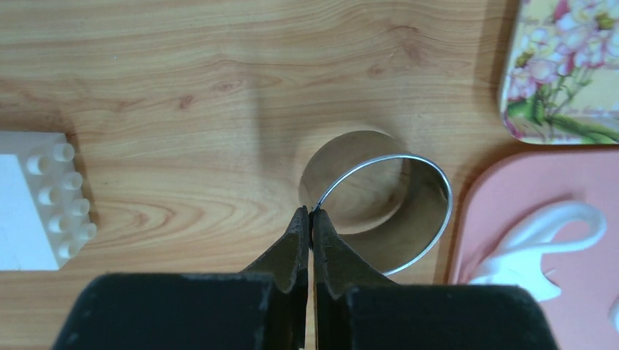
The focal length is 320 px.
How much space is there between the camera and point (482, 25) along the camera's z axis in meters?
0.150

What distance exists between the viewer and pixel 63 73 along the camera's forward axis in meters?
0.150

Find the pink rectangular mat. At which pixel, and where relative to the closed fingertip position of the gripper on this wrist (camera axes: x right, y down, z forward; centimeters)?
[496,189], offset (10.8, -1.0, 3.5)

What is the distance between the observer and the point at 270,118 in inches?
6.46

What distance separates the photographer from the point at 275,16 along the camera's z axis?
5.68 inches

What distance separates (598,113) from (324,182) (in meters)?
0.156

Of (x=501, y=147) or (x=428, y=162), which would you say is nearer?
(x=428, y=162)

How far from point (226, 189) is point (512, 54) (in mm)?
164

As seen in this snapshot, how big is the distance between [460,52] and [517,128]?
0.049 meters

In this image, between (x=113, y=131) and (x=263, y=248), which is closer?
(x=113, y=131)

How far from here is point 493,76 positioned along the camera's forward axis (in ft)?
0.525

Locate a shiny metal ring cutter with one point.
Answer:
(432, 232)

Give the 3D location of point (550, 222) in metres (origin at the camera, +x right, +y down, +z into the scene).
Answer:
(0.140, 0.027, 0.186)

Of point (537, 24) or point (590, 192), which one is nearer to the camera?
point (537, 24)

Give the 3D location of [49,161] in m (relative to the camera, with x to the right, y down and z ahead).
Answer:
(-0.127, -0.008, 0.149)

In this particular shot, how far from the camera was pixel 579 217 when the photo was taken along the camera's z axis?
0.193 metres

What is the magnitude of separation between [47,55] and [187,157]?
0.077 meters

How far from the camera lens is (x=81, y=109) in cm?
15.7

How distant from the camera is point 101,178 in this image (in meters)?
0.174
